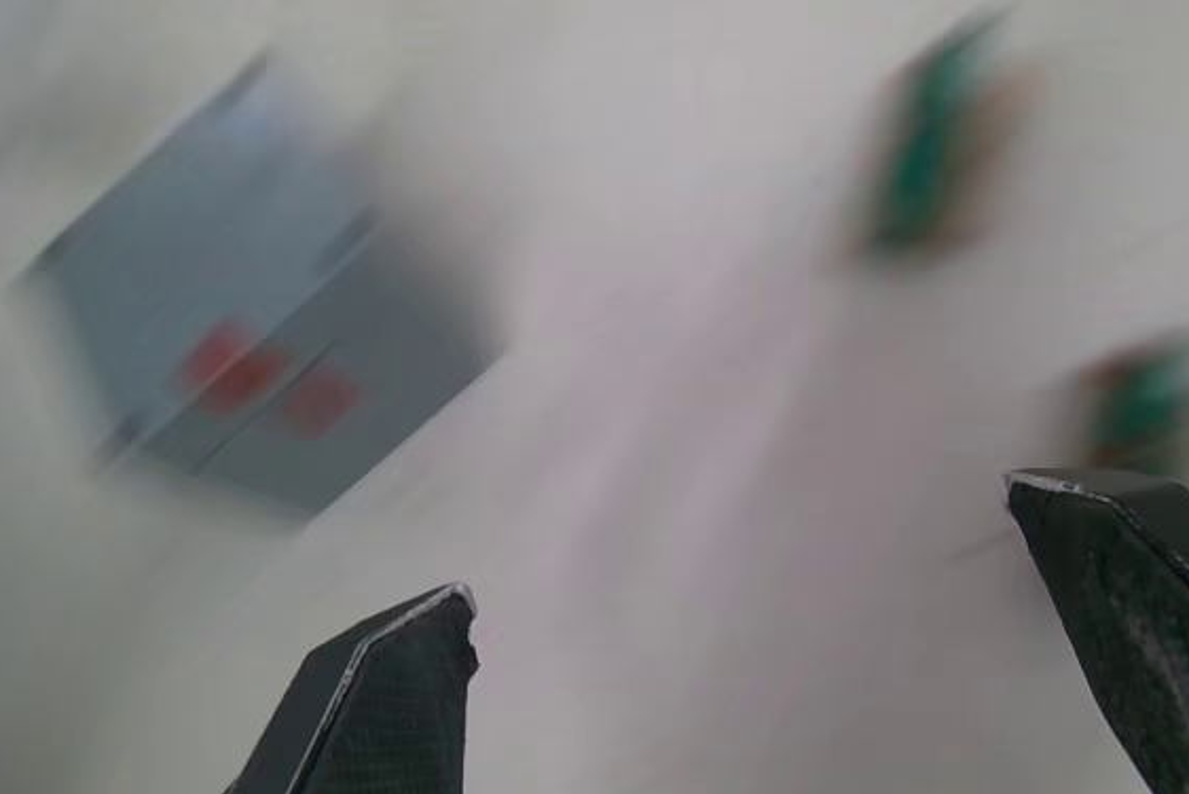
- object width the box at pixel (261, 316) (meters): 0.069
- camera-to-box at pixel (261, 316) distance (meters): 0.162
